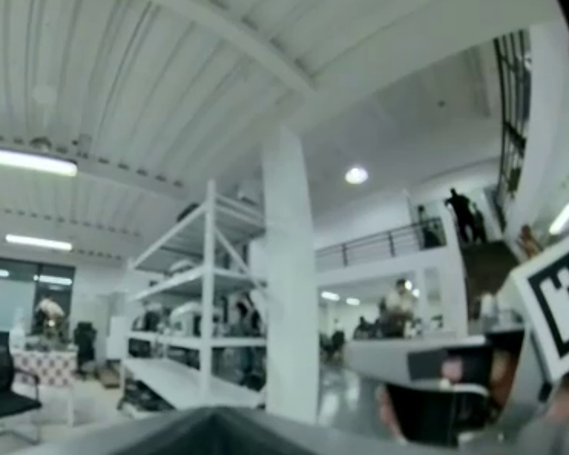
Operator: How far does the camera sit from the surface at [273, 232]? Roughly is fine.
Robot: ~1.6 m
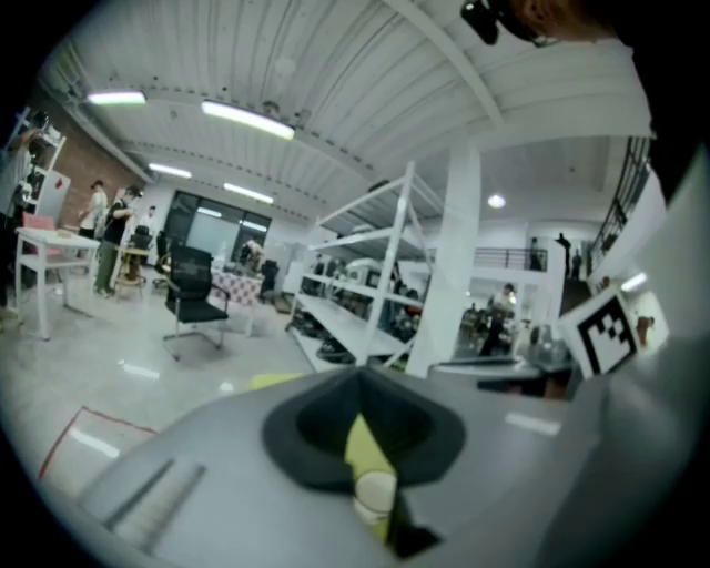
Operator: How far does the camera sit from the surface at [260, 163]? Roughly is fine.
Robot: ~2.6 m
